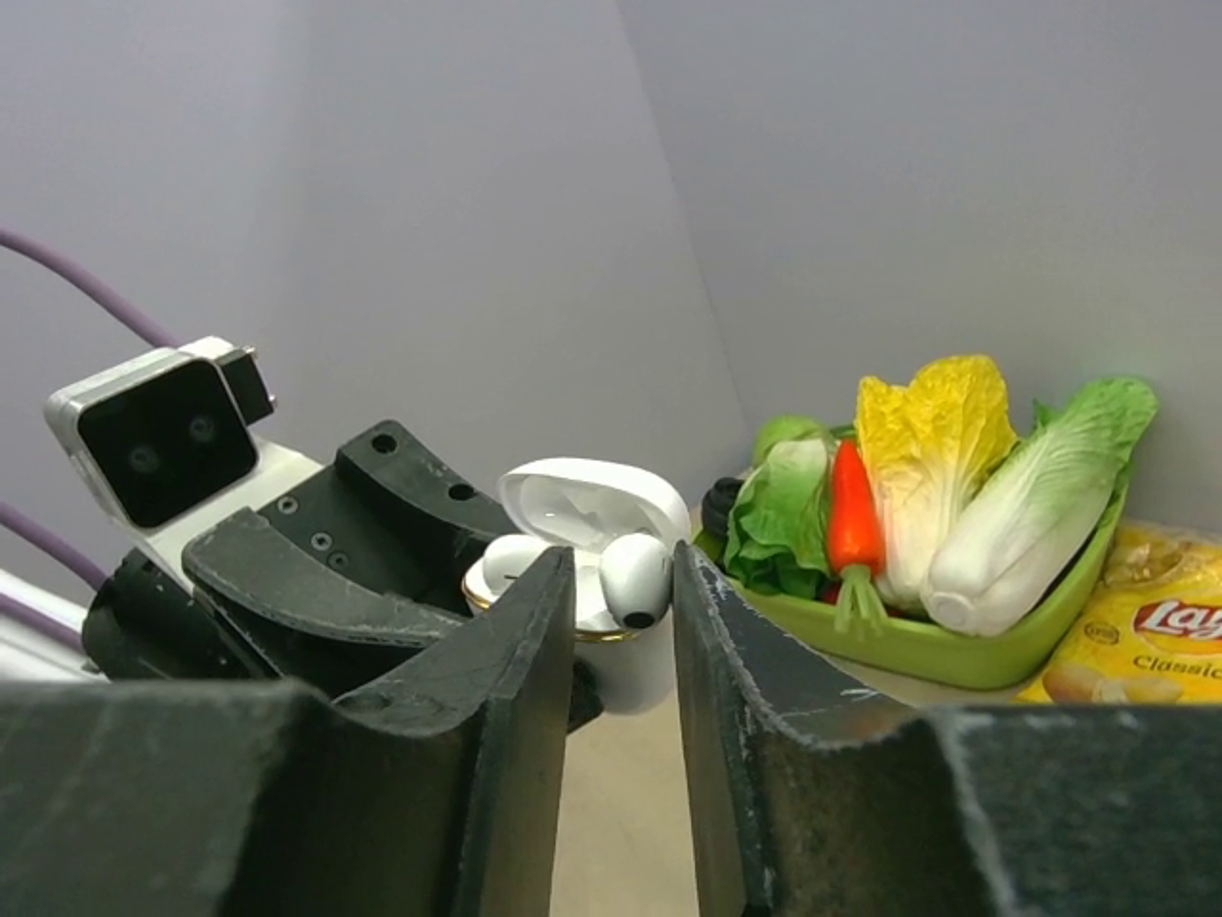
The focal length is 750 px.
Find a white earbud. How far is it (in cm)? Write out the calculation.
Position in the image: (634, 564)
Opposite edges: (635, 533), (635, 629)
Size in pixels = 629 − 533 = 96 px
Physical size ≈ 1.8 cm
Depth = focal length × physical size / size in pixels = 750 × 1.8 / 96 = 14.1 cm
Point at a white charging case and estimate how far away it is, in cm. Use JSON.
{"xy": [575, 505], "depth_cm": 17.0}
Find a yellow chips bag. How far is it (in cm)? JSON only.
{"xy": [1142, 644], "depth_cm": 52.9}
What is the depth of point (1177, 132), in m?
0.52
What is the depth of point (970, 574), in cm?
48.6
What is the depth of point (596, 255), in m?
0.89
